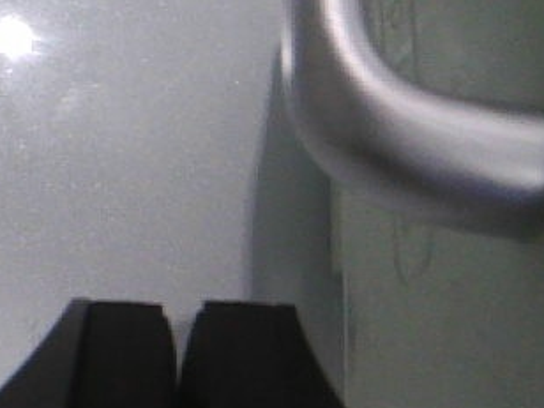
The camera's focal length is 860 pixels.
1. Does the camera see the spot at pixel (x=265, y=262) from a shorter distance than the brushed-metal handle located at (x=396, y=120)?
No
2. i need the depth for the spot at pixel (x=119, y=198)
Around 356 mm
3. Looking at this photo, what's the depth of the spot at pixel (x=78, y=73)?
Around 368 mm
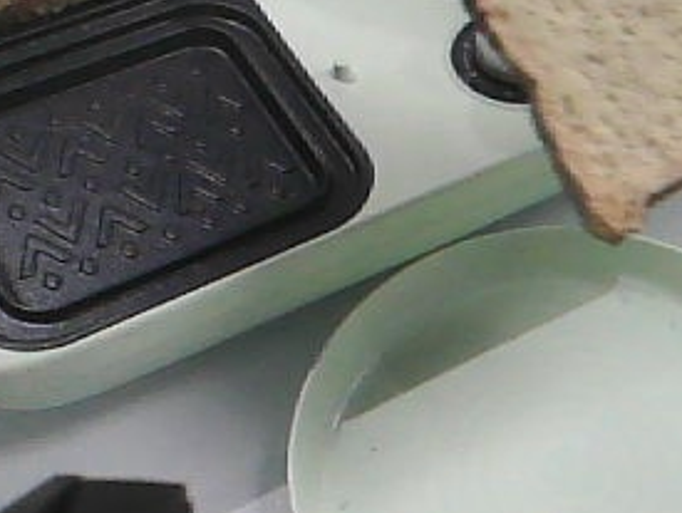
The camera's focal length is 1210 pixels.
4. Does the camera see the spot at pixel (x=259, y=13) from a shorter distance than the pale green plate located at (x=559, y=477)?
No
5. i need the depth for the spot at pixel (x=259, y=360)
Around 436 mm
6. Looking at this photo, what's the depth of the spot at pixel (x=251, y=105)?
Around 438 mm
